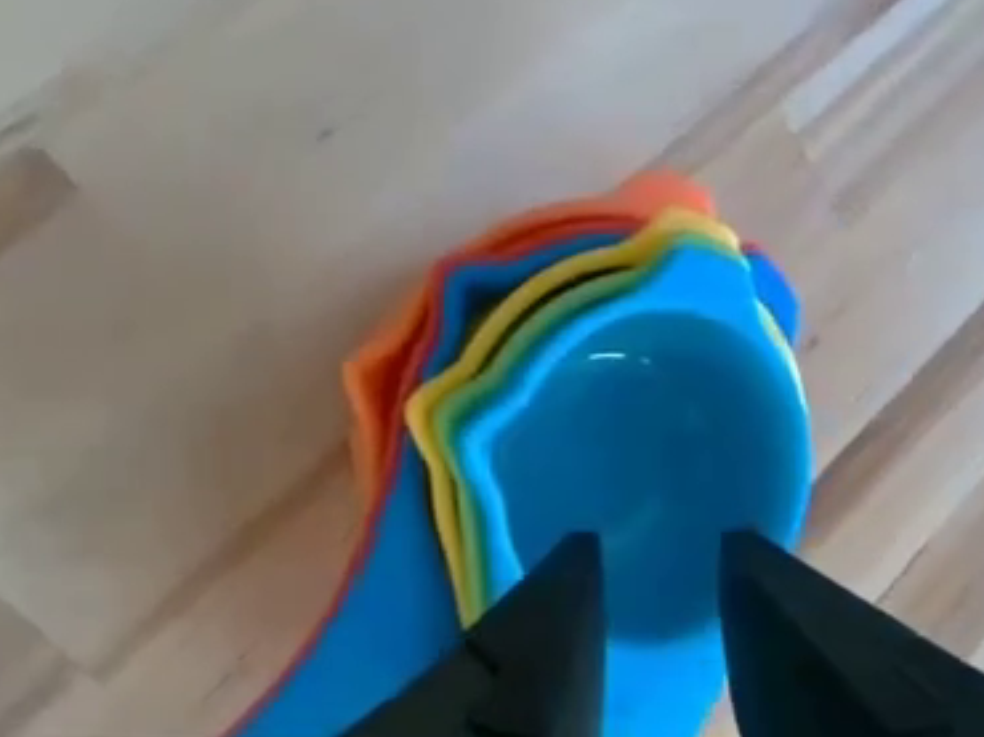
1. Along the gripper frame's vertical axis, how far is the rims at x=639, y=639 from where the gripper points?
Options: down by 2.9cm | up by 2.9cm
down by 2.9cm
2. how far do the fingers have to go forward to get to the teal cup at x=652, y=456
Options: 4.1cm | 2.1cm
4.1cm
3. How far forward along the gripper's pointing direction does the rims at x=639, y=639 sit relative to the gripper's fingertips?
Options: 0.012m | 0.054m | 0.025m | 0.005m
0.025m
